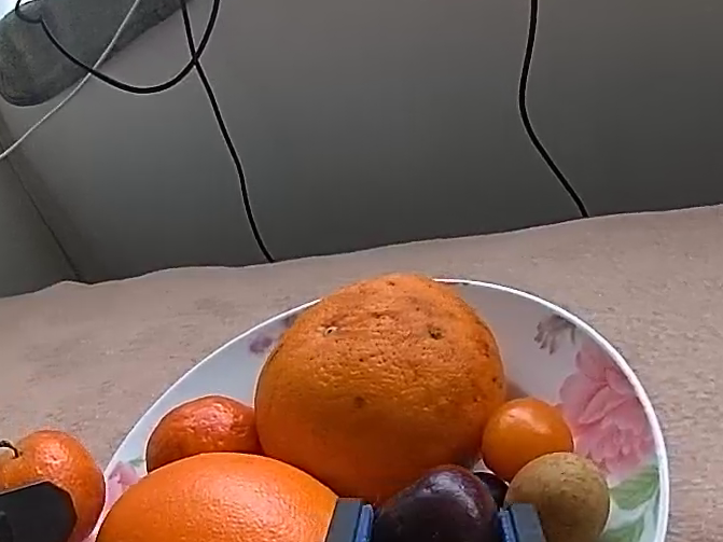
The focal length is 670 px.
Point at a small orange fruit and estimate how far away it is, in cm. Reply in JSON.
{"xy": [527, 436], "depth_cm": 16.5}
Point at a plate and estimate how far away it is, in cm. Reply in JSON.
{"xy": [611, 407], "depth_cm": 17.6}
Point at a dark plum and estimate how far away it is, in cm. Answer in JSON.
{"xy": [435, 533], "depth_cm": 10.8}
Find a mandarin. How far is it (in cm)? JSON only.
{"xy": [202, 431], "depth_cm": 18.5}
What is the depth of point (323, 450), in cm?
16.6
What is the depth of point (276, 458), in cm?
17.5
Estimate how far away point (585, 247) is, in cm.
28.0
